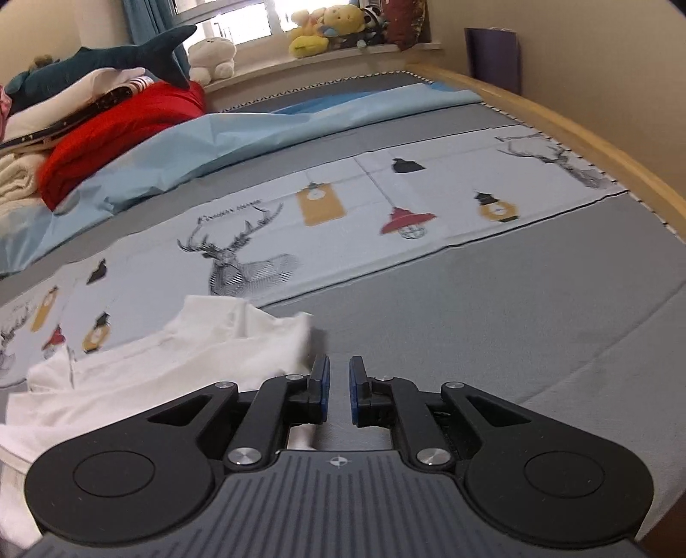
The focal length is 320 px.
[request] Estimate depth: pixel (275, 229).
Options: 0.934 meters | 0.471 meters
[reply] 0.471 meters
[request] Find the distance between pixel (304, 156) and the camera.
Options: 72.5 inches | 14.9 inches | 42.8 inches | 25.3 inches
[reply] 25.3 inches
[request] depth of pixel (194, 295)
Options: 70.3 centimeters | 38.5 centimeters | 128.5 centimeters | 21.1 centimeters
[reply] 38.5 centimeters
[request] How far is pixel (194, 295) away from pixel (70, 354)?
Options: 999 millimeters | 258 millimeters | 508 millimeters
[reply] 258 millimeters
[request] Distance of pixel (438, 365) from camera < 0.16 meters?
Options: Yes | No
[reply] No
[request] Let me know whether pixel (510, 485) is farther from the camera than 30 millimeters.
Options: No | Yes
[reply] Yes
